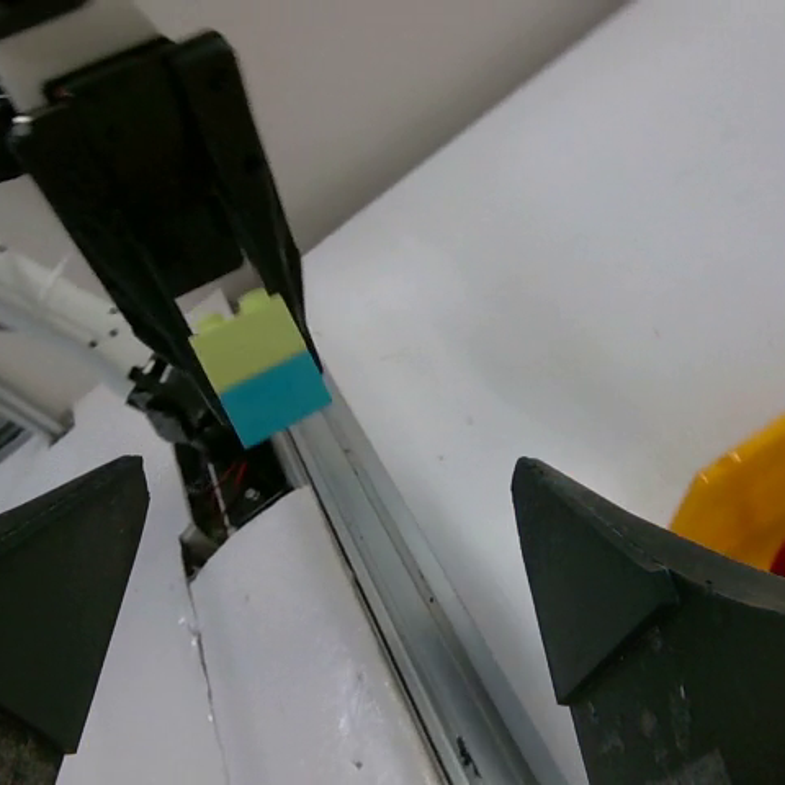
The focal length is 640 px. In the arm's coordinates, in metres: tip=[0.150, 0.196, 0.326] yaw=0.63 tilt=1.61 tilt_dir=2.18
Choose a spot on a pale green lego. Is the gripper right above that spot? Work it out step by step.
Pale green lego: at (237, 347)
Going straight down, the gripper lands at: (621, 758)
Error right in the picture: about -0.033 m
Error up in the picture: about 0.056 m
Picture right, in the arm's axes = (cos(yaw), sin(yaw)) = (cos(0.63), sin(0.63)) = (0.808, 0.589)
Picture up, in the arm's axes = (-sin(yaw), cos(yaw)) = (-0.589, 0.808)
Move = error right * picture right + error up * picture up = -0.033 * (0.808, 0.589) + 0.056 * (-0.589, 0.808) = (-0.060, 0.026) m
Goal = tip + move = (0.150, 0.196) + (-0.060, 0.026) = (0.090, 0.222) m
Distance to move = sqrt((-0.060)^2 + 0.026^2) = 0.065 m
Lined up (within 0.02 m)? 0.065 >= 0.02, so no
